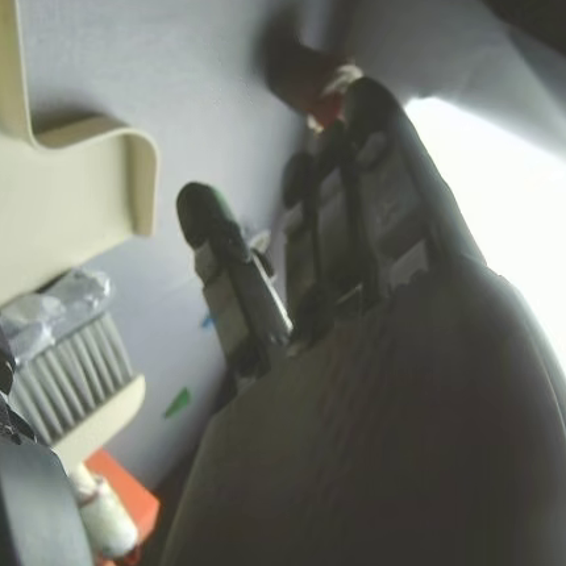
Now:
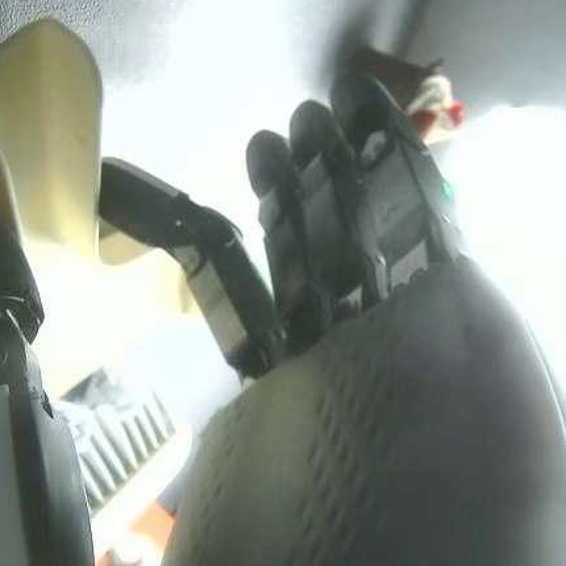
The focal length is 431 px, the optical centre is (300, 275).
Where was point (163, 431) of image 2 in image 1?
[120, 378]
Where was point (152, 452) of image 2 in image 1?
[108, 395]
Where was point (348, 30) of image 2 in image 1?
[271, 26]
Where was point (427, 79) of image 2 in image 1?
[340, 67]
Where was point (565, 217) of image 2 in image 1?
[476, 194]
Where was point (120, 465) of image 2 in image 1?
[77, 402]
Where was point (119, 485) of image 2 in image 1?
[76, 421]
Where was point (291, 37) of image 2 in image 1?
[218, 27]
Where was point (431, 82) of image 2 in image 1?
[343, 69]
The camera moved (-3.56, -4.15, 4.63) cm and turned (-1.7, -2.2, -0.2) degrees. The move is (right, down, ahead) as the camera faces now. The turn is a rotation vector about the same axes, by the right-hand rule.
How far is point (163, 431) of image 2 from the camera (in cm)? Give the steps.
In image 1: (120, 378)
Lens distortion: small
Corrected for the turn = (120, 378) rotated by (1.7, 2.2, 0.2) degrees = (140, 363)
Shift in y = 363 − 431 = -68 px
Pixels from centre = 363 − 275 = 88 px
Depth = (focal length × move down − pixels from centre × move ahead) / shift = (431 × (-4.15) − 88 × 4.63) / (-68) = (-1788.65 − 407.44) / (-68) = -2196.09 / (-68) = 32.3 cm
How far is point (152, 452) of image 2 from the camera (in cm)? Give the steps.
In image 1: (108, 395)
Lens distortion: small
Corrected for the turn = (108, 395) rotated by (1.7, 2.2, 0.2) degrees = (129, 379)
Shift in y = 379 − 452 = -73 px
Pixels from centre = 379 − 275 = 104 px
Depth = (focal length × move down − pixels from centre × move ahead) / shift = (431 × (-4.15) − 104 × 4.63) / (-73) = (-1788.65 − 481.52) / (-73) = -2270.17 / (-73) = 31.1 cm
